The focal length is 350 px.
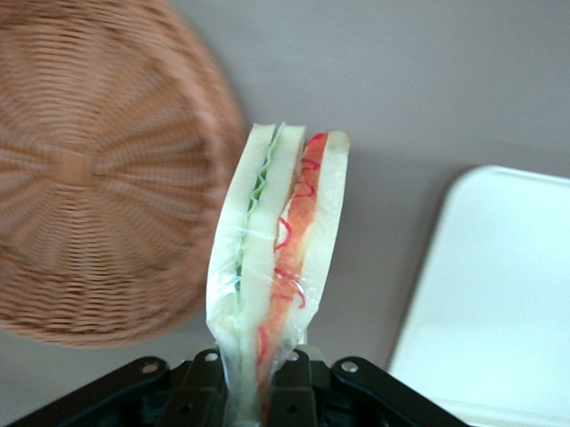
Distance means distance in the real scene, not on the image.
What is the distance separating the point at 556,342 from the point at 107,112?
45.8cm

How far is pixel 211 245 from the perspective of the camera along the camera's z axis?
273mm

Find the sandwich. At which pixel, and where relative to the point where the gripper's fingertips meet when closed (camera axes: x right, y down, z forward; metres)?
[280,258], offset (0.010, -0.038, -0.038)

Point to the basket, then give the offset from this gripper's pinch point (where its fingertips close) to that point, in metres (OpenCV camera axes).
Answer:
[85,170], offset (-0.155, -0.092, 0.120)

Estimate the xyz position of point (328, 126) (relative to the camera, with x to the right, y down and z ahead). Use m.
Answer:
(0.033, -0.074, 0.280)

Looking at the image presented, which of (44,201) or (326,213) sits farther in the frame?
(44,201)

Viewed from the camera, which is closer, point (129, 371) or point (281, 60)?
point (129, 371)

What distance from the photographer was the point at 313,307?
12.3 cm

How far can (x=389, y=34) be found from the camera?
25.8cm

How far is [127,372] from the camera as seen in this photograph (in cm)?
10.7

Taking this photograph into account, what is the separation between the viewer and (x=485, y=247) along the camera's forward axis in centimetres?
30.8

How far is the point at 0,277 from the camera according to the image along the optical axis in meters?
0.299

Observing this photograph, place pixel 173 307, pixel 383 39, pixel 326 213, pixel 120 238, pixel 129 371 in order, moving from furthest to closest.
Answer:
1. pixel 120 238
2. pixel 173 307
3. pixel 383 39
4. pixel 326 213
5. pixel 129 371

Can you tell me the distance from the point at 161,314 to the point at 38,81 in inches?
8.06

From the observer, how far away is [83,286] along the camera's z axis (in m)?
0.316

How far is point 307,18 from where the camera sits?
25.5 centimetres

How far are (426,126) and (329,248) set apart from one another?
0.637ft

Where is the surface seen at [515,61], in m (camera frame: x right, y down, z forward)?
(0.173, -0.119, 0.261)

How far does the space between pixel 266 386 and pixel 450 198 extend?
246mm
